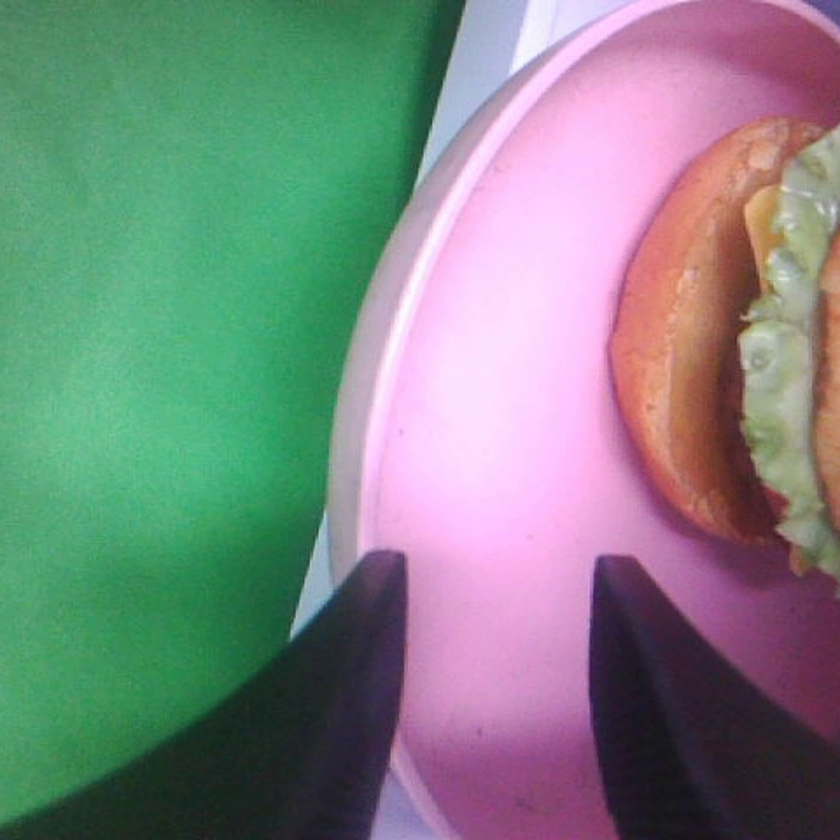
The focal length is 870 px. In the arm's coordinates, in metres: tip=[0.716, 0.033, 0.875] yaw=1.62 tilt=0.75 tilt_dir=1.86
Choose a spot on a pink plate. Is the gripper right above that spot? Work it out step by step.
Pink plate: at (483, 462)
Going straight down, the gripper lands at: (179, 453)
Offset right in the picture: about 0.044 m
Offset up in the picture: about 0.001 m
Picture right, in the arm's axes = (cos(yaw), sin(yaw)) = (cos(1.62), sin(1.62)) = (-0.049, 0.999)
Picture up, in the arm's axes = (-sin(yaw), cos(yaw)) = (-0.999, -0.049)
Move = offset right * picture right + offset up * picture up = 0.044 * (-0.049, 0.999) + 0.001 * (-0.999, -0.049) = (-0.003, 0.044) m
Target = tip + move = (0.716, 0.033) + (-0.003, 0.044) = (0.713, 0.077) m
Distance to move = sqrt((-0.003)^2 + 0.044^2) = 0.044 m
Lined up (within 0.02 m)? 0.044 >= 0.02, so no
